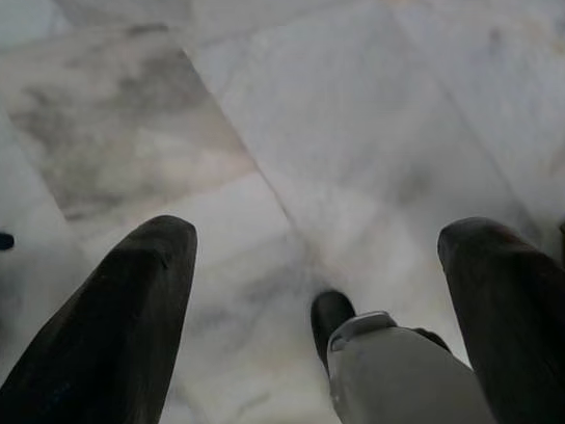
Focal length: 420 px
Give me the direct distance from the marble floor seen at (297,116) to the spot at (92,192).
a) 349 mm b) 732 mm
a)

Determine the distance from the spot at (457,80) to the spot at (476,224).
a) 656 mm b) 396 mm
a)

Which of these is closer to the viewer: the marble floor seen at (297,116) or the spot at (476,224)?
a) the marble floor seen at (297,116) b) the spot at (476,224)
b)

What is the distance between the camera and the spot at (457,80)?
a) 1105 mm b) 673 mm c) 410 mm
b)

